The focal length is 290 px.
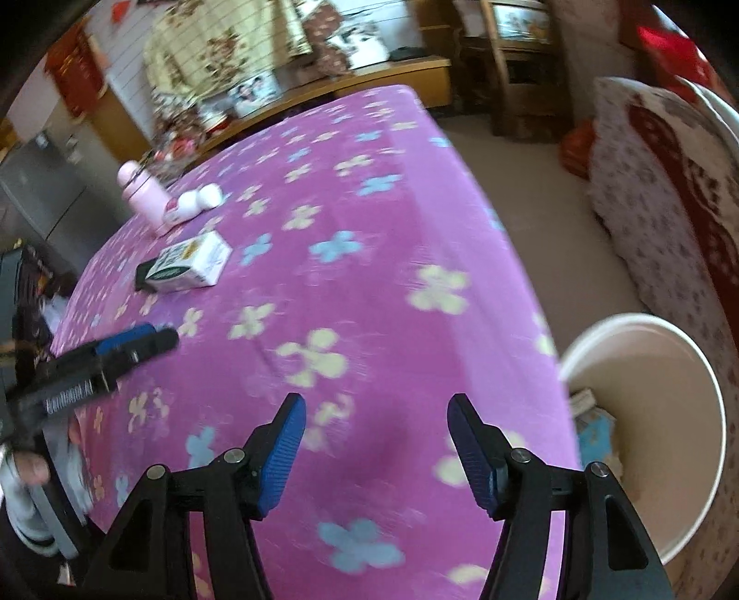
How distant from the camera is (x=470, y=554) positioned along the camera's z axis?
0.100m

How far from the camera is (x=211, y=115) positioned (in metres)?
1.016

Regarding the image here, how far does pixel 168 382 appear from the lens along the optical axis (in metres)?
0.213

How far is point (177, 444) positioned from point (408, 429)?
0.609 feet

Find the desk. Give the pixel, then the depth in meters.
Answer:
(393, 259), 0.203 meters

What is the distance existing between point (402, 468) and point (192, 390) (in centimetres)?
17.9

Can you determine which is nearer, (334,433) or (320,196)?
(334,433)

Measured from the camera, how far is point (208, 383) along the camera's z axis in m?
0.197

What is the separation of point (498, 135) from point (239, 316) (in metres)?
1.404

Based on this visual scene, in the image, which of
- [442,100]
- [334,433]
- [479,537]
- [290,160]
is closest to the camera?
[479,537]

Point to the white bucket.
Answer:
(693,351)

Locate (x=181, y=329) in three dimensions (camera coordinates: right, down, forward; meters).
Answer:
(-0.194, 0.002, 0.243)

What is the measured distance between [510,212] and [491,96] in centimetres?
68.2

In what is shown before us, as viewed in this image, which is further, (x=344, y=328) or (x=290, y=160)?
(x=290, y=160)

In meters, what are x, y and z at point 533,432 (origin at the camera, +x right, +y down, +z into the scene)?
(0.082, 0.053, 0.121)

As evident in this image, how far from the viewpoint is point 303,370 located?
0.178 m

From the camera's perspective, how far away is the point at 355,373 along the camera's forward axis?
16.7cm

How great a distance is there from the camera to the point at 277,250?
250mm

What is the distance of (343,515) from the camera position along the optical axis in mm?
127
